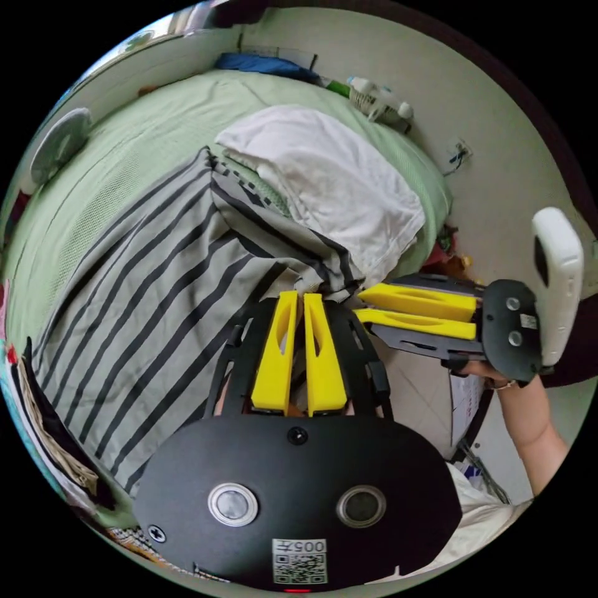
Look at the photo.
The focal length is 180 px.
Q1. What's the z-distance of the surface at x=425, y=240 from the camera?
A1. Maybe 34.2 centimetres.

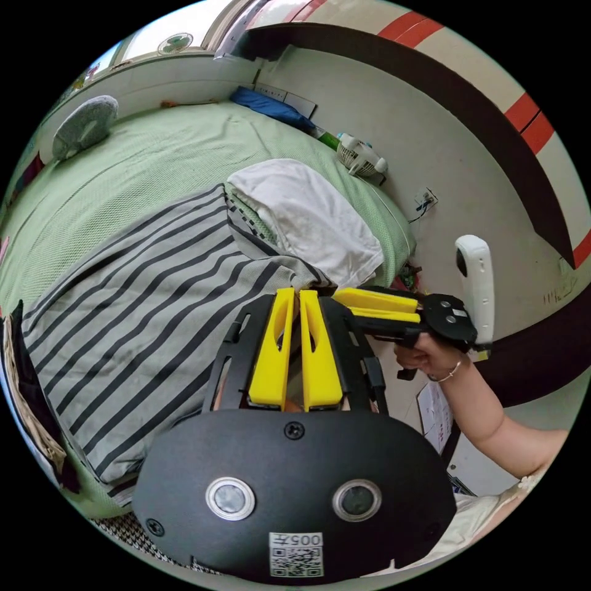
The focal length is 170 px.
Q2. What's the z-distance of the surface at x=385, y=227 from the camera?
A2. Maybe 52.7 centimetres.

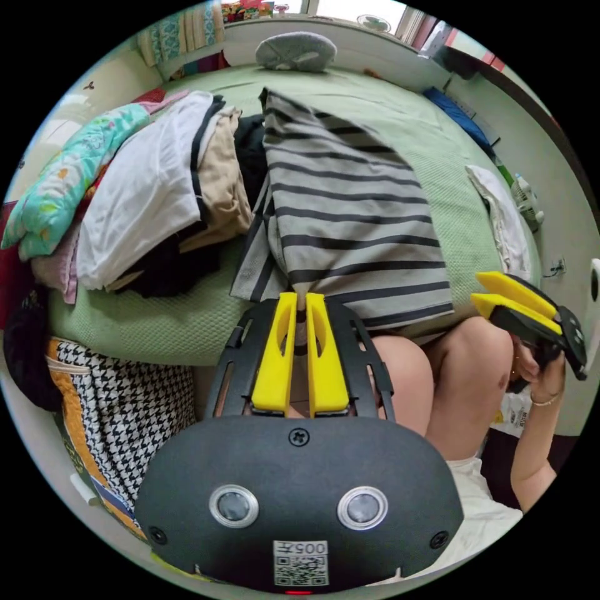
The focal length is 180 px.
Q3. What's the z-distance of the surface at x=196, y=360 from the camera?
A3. Maybe 24.4 centimetres.

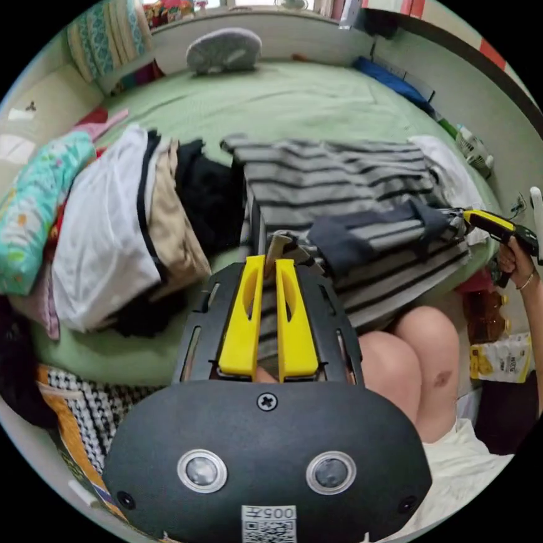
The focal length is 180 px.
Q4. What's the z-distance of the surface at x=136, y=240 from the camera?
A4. Maybe 16.2 centimetres.

